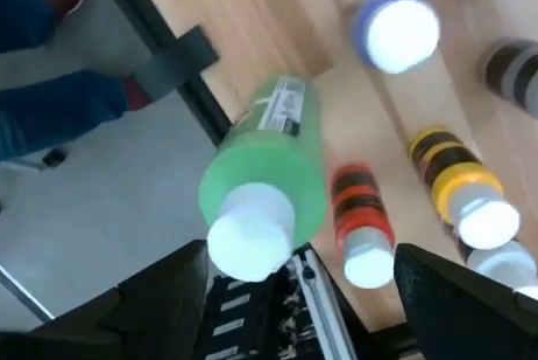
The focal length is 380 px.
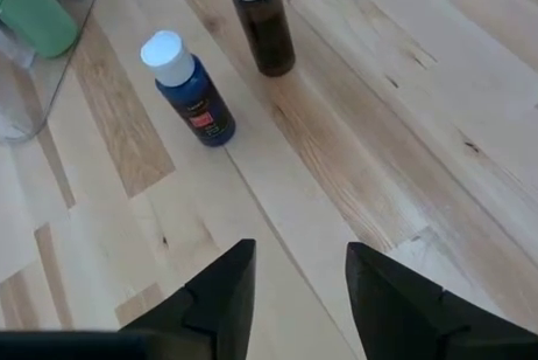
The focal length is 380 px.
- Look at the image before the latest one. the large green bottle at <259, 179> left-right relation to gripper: left
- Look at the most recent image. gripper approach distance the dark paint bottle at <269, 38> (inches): 7.9
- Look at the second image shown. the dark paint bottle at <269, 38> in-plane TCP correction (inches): left 0.4, up 2.5
